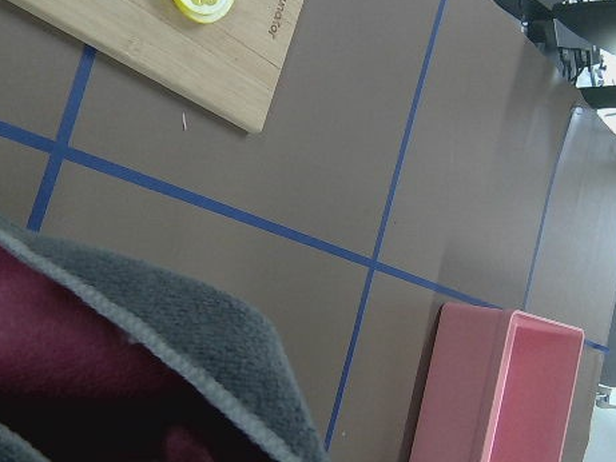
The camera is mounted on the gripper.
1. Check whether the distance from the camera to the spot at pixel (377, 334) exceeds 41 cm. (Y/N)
Y.
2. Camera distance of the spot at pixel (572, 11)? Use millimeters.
Roughly 947 mm.
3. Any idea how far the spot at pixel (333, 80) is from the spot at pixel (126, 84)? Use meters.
Roughly 0.237 m.
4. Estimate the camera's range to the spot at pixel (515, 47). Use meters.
Roughly 0.898 m.
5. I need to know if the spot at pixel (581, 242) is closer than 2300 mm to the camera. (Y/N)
Y.
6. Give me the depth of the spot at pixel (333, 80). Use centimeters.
Roughly 64.2 cm.
